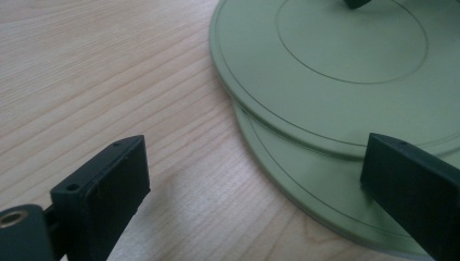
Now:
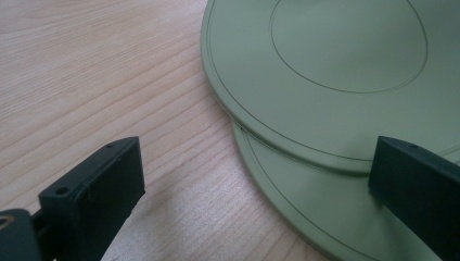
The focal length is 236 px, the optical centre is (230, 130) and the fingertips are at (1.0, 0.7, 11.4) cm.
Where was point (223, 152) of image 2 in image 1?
[225, 132]
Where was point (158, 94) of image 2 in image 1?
[162, 79]
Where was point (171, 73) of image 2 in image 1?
[174, 59]
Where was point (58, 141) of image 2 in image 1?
[64, 124]
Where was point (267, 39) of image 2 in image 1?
[273, 31]
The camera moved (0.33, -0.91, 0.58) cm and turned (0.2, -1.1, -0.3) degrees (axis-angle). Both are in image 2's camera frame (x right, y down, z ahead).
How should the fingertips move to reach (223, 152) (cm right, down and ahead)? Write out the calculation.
Same point in image 1: (225, 132)
Lens distortion: small
Corrected for the turn = (225, 132) rotated by (-0.2, 1.1, 0.3) degrees = (230, 133)
Parallax in y = 133 - 152 = -19 px
Pixels from centre = 133 - 130 = 3 px
Depth = (focal length × move down - pixels from centre × move ahead) / parallax = (236 × (-0.91) - 3 × 0.58) / (-19) = (-214.76 - 1.74) / (-19) = -216.5 / (-19) = 11.4 cm
Right of the camera = (x - centre x) × depth / focal length = (223 - 230) × 11.4 / 236 = -0.3 cm
Down from the camera = (y - centre y) × depth / focal length = (152 - 130) × 11.4 / 236 = 1.1 cm
From the fingertips = (right, down, depth) - fingertips = (-0.3, 1.1, 11.4) - (1.0, 0.7, 11.4) = (-1.3, 0.4, 0.0) cm
If I closed now, would that point be between the fingertips? yes
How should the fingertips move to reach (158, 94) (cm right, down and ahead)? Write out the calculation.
Same point in image 1: (162, 79)
Lens distortion: small
Corrected for the turn = (162, 79) rotated by (-0.2, 1.1, 0.3) degrees = (167, 80)
Parallax in y = 80 - 94 = -14 px
Pixels from centre = 80 - 130 = -50 px
Depth = (focal length × move down - pixels from centre × move ahead) / parallax = (236 × (-0.91) - (-50) × 0.58) / (-14) = (-214.76 - (-29)) / (-14) = -185.76 / (-14) = 13.3 cm
Right of the camera = (x - centre x) × depth / focal length = (158 - 230) × 13.3 / 236 = -4.1 cm
Down from the camera = (y - centre y) × depth / focal length = (94 - 130) × 13.3 / 236 = -2.0 cm
From the fingertips = (right, down, depth) - fingertips = (-4.1, -2.0, 13.3) - (1.0, 0.7, 11.4) = (-5.1, -2.7, 1.9) cm
If I closed now, would that point be between the fingertips? no
